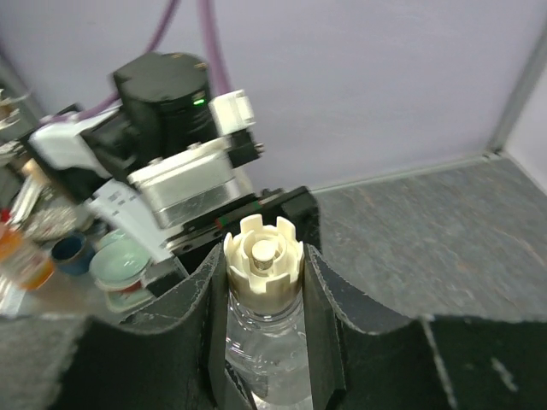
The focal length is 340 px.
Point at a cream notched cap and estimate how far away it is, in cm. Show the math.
Pixel: (265, 255)
Endpoints: (263, 225), (263, 313)
Apparent span = 313 − 225 = 88 px
Actual span ≈ 3.5 cm
Depth = focal length × actual span / apparent span = 340 × 3.5 / 88 = 13.5 cm
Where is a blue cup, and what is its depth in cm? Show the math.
Pixel: (73, 254)
Endpoints: (64, 237), (82, 273)
Apparent span = √((82 − 64)² + (273 − 237)²) = 40 px
Actual span ≈ 9.2 cm
Depth = focal length × actual span / apparent span = 340 × 9.2 / 40 = 78.2 cm
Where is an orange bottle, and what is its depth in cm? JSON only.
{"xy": [26, 264], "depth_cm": 68.4}
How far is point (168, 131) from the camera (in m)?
0.22
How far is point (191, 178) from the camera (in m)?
0.15
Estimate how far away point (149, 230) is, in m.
0.51
